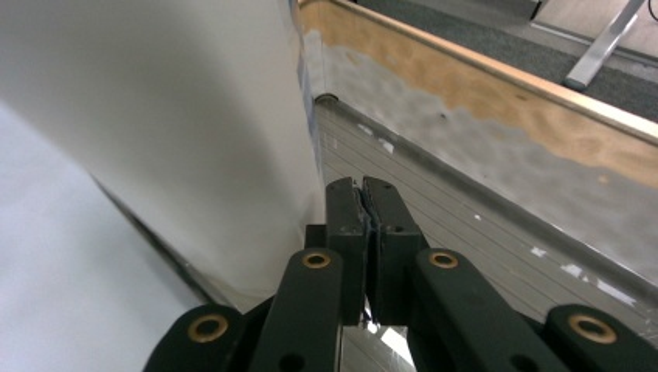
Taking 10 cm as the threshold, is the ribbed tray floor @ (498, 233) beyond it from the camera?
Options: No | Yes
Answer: Yes
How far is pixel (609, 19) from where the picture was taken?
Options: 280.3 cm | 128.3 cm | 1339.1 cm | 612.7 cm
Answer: 128.3 cm
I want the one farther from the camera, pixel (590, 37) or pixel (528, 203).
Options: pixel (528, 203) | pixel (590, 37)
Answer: pixel (590, 37)
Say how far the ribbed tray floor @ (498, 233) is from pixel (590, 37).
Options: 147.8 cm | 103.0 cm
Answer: 147.8 cm
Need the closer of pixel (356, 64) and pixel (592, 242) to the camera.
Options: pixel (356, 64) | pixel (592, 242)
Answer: pixel (592, 242)
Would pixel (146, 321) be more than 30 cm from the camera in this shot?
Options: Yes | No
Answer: No
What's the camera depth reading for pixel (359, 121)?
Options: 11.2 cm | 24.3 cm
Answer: 24.3 cm
